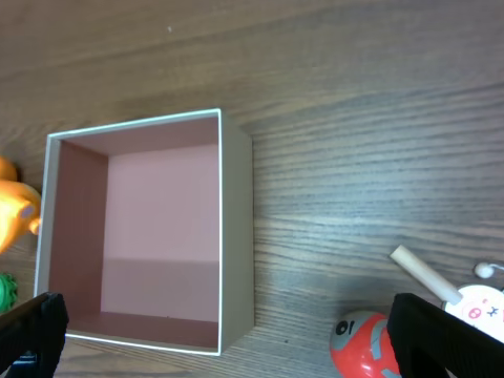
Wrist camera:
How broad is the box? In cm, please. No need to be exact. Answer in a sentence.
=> The true width of the box is 20 centimetres.
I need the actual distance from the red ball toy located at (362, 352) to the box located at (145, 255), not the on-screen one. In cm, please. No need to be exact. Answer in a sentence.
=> The distance of the red ball toy located at (362, 352) from the box located at (145, 255) is about 24 centimetres.
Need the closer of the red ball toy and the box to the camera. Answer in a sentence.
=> The red ball toy and the box differ in depth, and the closer of them is the red ball toy.
